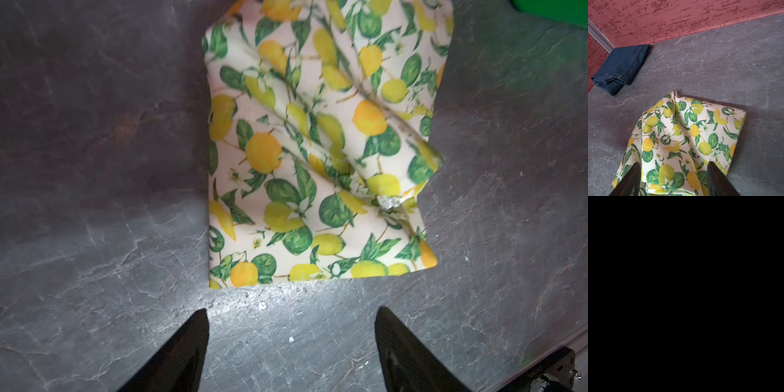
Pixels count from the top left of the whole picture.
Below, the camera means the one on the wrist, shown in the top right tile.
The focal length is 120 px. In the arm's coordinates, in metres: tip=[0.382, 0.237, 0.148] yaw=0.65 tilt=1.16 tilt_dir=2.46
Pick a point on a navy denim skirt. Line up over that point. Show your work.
Navy denim skirt: pixel (622, 66)
Spot straight below the gripper: (709, 181)
Gap right in the image ≈ -0.239 m
Gap up in the image ≈ 0.342 m
Image right, in the arm's axes = (cos(yaw), sin(yaw)) = (cos(0.65), sin(0.65)) = (0.796, 0.605)
Image up, in the arm's axes = (-sin(yaw), cos(yaw)) = (-0.605, 0.796)
Move = gap right × image right + gap up × image up = -0.239 × (0.796, 0.605) + 0.342 × (-0.605, 0.796) = (-0.397, 0.128) m
Target = tip + move = (0.382, 0.237) + (-0.397, 0.128) = (-0.015, 0.365) m
Length of the move = √((-0.397)² + 0.128²) = 0.417 m
Lined up before the move (within 0.02 m)? 0.417 ≥ 0.02, so no
